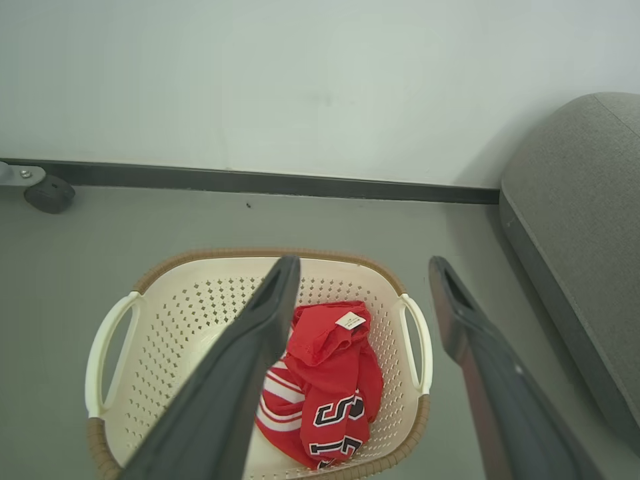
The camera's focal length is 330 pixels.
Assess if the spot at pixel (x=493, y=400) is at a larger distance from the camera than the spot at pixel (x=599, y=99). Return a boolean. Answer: False
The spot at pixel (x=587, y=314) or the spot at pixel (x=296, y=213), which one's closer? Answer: The spot at pixel (x=587, y=314).
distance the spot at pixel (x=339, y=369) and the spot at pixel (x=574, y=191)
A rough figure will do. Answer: 0.45 m.
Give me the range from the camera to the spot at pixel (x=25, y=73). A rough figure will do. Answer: 0.48 m.
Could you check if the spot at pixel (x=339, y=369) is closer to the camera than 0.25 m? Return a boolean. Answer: False
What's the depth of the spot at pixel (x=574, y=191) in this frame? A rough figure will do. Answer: 0.45 m.
